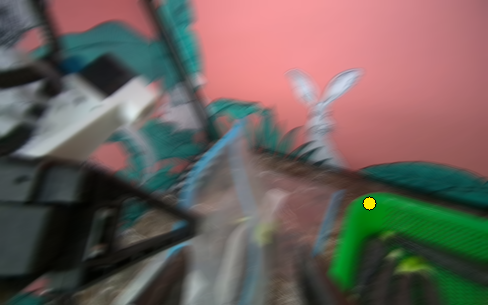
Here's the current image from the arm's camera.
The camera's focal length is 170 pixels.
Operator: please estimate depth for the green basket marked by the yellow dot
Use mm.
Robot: Approximately 355 mm.
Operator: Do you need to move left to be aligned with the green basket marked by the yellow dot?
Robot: No.
